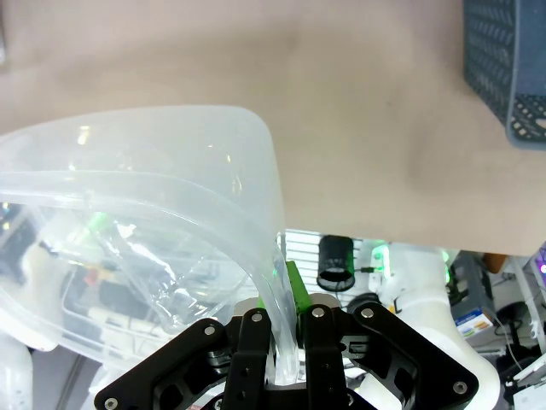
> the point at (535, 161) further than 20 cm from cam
Yes.
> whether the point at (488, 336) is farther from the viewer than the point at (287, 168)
Yes.
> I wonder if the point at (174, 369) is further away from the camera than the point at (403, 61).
No.
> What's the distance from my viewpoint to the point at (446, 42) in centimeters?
Roughly 25.8 cm.
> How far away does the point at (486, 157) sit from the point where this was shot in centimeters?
Roughly 33.5 cm.
